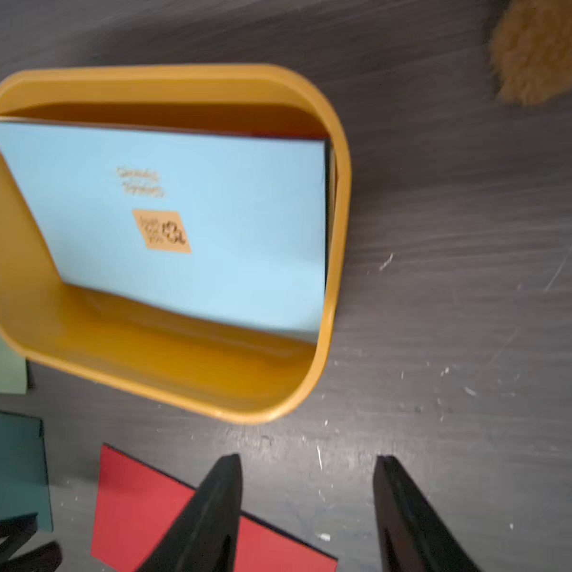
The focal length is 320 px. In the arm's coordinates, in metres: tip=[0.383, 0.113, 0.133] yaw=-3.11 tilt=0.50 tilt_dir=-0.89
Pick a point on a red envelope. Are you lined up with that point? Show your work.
Red envelope: at (144, 499)
Where the gripper would land: (376, 357)
Offset right in the image ≈ -0.202 m
Offset up in the image ≈ -0.141 m
Image right, in the arm's axes = (cos(yaw), sin(yaw)) = (cos(-3.11), sin(-3.11)) = (-1.000, -0.032)
Image up, in the arm's axes = (-sin(yaw), cos(yaw)) = (0.032, -1.000)
Move = offset right × image right + offset up × image up = -0.202 × (-1.000, -0.032) + (-0.141) × (0.032, -1.000) = (0.197, 0.147) m
Target = tip + move = (0.383, 0.113) + (0.197, 0.147) = (0.580, 0.260) m
Length of the move = √(0.197² + 0.147²) = 0.246 m
Lined up (within 0.02 m)? 0.246 ≥ 0.02, so no
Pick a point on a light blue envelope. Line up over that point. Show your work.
Light blue envelope: at (178, 221)
Where the gripper would land: (376, 357)
Offset right in the image ≈ -0.113 m
Offset up in the image ≈ 0.079 m
Image right, in the arm's axes = (cos(yaw), sin(yaw)) = (cos(-3.11), sin(-3.11)) = (-1.000, -0.032)
Image up, in the arm's axes = (-sin(yaw), cos(yaw)) = (0.032, -1.000)
Move = offset right × image right + offset up × image up = -0.113 × (-1.000, -0.032) + 0.079 × (0.032, -1.000) = (0.116, -0.075) m
Target = tip + move = (0.383, 0.113) + (0.116, -0.075) = (0.499, 0.038) m
Length of the move = √(0.116² + (-0.075)²) = 0.138 m
Lined up before the move (within 0.02 m)? 0.138 ≥ 0.02, so no
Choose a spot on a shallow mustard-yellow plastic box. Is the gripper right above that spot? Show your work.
Shallow mustard-yellow plastic box: at (166, 348)
Where the gripper would land: (376, 357)
Offset right in the image ≈ -0.143 m
Offset up in the image ≈ 0.000 m
Image right, in the arm's axes = (cos(yaw), sin(yaw)) = (cos(-3.11), sin(-3.11)) = (-1.000, -0.032)
Image up, in the arm's axes = (-sin(yaw), cos(yaw)) = (0.032, -1.000)
Move = offset right × image right + offset up × image up = -0.143 × (-1.000, -0.032) + 0.000 × (0.032, -1.000) = (0.143, 0.005) m
Target = tip + move = (0.383, 0.113) + (0.143, 0.005) = (0.526, 0.118) m
Length of the move = √(0.143² + 0.005²) = 0.143 m
Lined up (within 0.02 m)? 0.143 ≥ 0.02, so no
